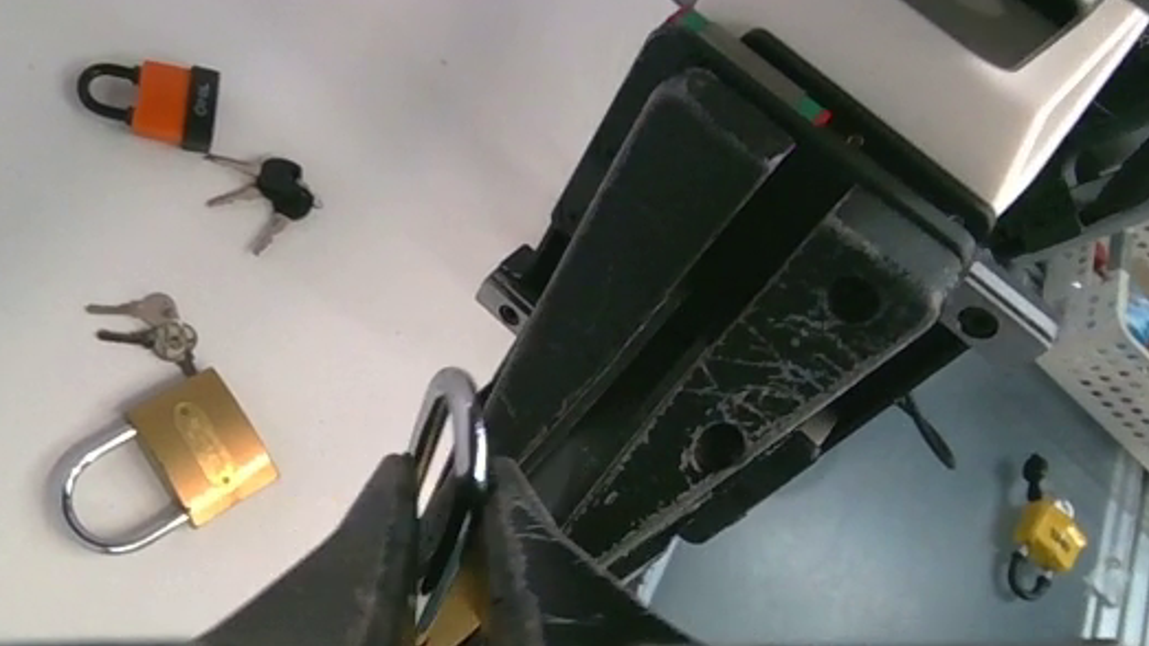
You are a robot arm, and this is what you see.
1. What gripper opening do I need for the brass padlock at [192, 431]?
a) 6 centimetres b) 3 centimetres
a
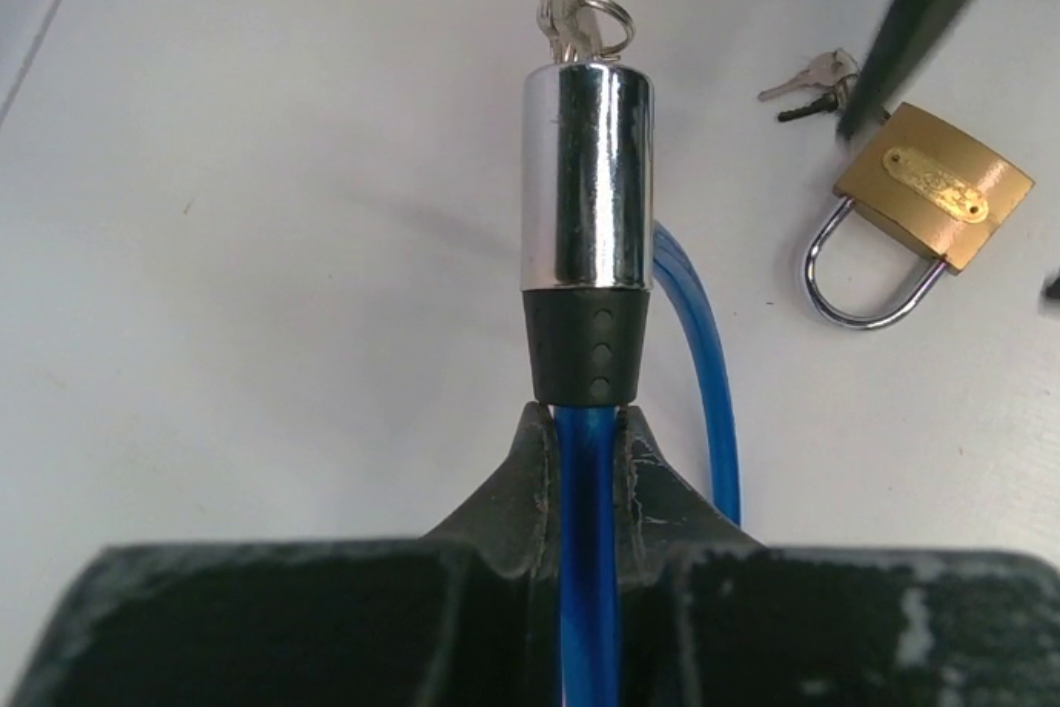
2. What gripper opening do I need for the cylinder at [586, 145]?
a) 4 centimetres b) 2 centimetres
b
